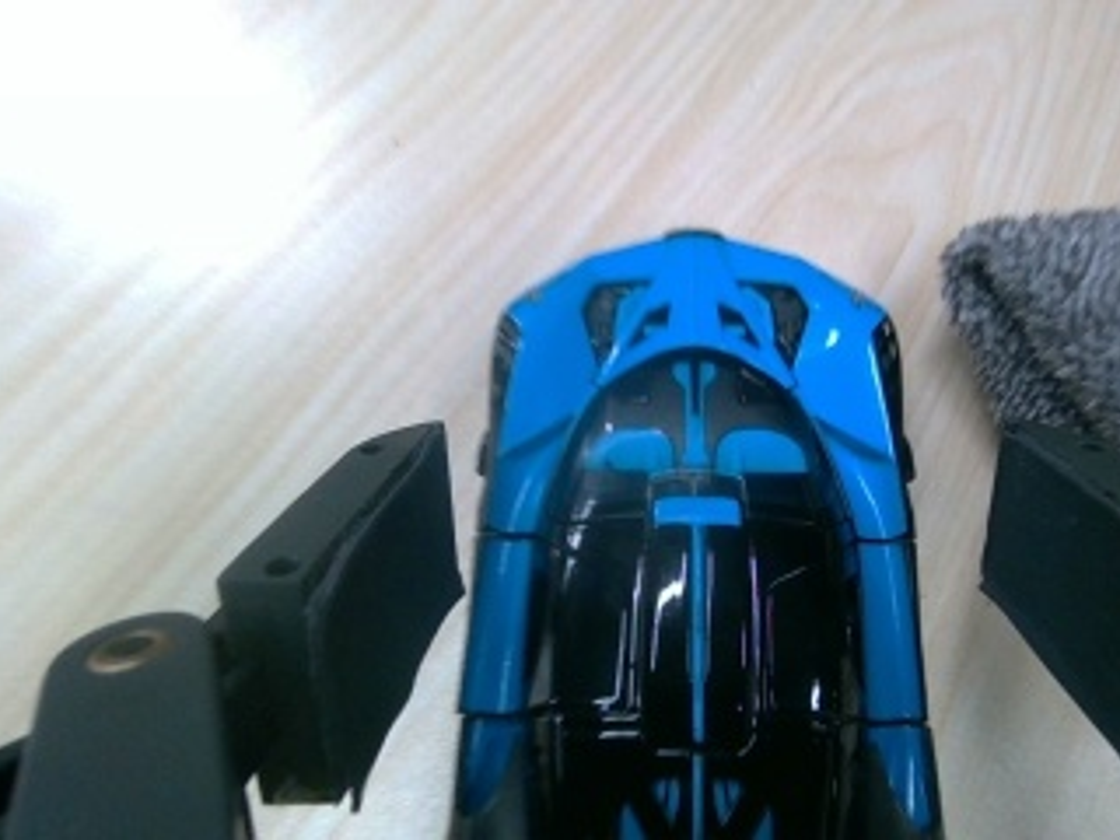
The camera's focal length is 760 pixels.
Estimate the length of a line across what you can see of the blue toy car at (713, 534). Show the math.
Real size ≈ 6.0 cm
Endpoints: (480, 532), (910, 537)
Size in the image = √((910 - 480)² + (537 - 532)²) = 430 px
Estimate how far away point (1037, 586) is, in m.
0.086
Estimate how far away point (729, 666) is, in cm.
9.2
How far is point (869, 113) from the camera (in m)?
0.179
